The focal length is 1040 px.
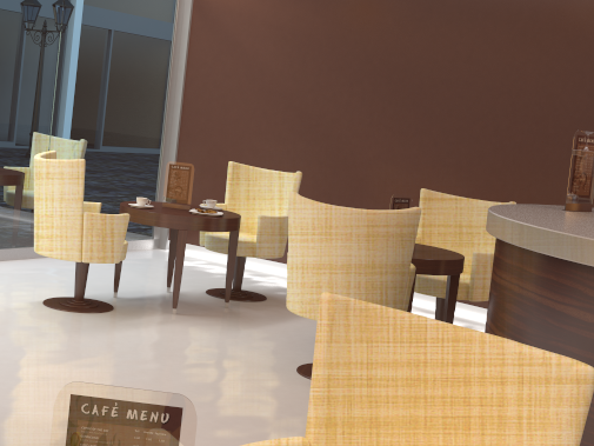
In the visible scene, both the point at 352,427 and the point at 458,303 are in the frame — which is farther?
the point at 458,303

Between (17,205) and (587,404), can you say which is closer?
(587,404)

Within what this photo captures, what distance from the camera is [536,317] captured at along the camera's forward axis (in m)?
4.27

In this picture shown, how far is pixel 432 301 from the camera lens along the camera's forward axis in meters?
8.76

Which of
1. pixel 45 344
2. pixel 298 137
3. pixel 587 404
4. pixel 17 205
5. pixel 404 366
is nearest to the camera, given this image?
pixel 587 404

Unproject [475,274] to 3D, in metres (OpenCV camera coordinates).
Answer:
(1.16, 0.33, 6.95)

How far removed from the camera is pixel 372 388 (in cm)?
252

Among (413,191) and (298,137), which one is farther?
(298,137)

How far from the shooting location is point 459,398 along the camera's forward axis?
2445mm

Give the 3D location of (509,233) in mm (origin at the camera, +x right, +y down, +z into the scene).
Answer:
(882, 41, 4429)

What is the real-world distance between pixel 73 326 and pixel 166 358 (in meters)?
0.82

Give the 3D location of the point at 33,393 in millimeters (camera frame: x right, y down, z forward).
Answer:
(-1244, 805, 4910)

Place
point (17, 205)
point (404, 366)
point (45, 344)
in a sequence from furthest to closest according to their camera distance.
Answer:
point (17, 205)
point (45, 344)
point (404, 366)

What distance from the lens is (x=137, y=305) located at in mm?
7294

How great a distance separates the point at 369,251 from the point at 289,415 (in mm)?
1004

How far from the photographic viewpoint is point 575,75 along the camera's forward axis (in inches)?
306

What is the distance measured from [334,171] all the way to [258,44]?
144cm

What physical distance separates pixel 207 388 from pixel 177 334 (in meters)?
1.20

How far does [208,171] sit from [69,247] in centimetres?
336

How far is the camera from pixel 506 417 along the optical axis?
7.67 feet

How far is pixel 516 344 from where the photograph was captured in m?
2.36

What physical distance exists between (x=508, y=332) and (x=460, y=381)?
6.94 ft

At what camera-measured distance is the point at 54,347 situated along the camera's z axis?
582 cm
